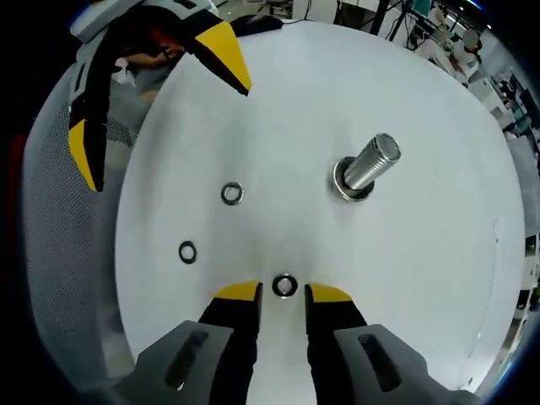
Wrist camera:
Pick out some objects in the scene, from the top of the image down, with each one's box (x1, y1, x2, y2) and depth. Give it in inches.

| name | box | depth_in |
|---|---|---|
| silver metal bolt | [333, 133, 402, 202] | 4.4 |
| small metal ring | [332, 156, 375, 202] | 4.9 |
| small metal ring | [272, 273, 299, 299] | 5.0 |

